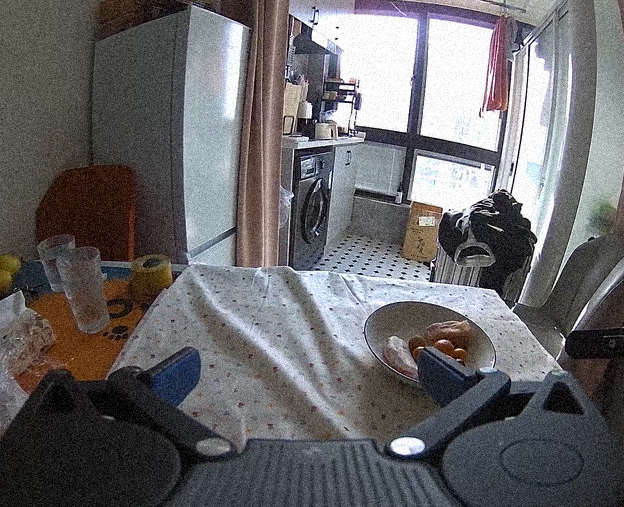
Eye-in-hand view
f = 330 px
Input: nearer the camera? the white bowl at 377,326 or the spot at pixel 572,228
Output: white bowl at 377,326
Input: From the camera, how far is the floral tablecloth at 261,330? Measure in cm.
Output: 50.1
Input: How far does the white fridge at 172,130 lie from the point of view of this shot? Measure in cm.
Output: 95.3
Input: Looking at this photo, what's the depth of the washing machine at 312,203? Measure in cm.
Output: 204.3
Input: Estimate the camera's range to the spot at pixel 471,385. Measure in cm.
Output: 8.9
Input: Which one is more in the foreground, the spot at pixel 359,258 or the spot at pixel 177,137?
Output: spot at pixel 177,137
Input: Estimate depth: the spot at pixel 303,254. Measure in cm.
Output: 211.5
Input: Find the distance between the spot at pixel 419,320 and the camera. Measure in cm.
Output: 52.2
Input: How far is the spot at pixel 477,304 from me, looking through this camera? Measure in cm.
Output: 62.5
